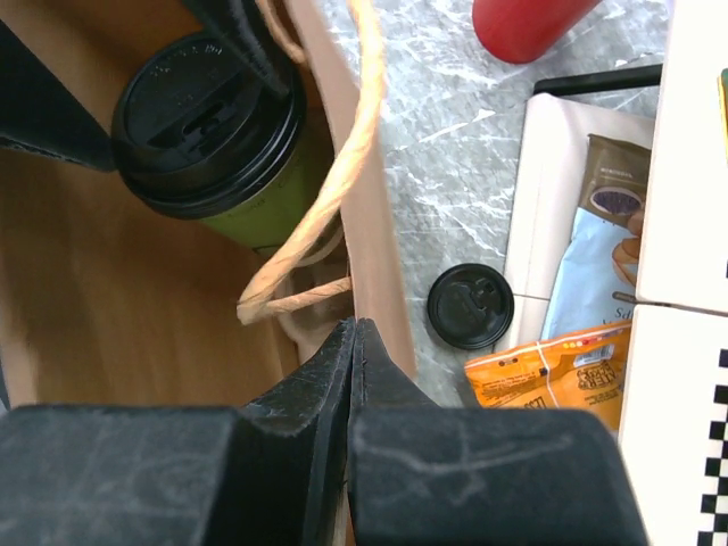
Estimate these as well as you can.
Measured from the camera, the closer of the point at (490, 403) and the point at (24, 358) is the point at (24, 358).
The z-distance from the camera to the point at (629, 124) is 511 mm.
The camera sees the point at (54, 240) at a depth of 203 mm.
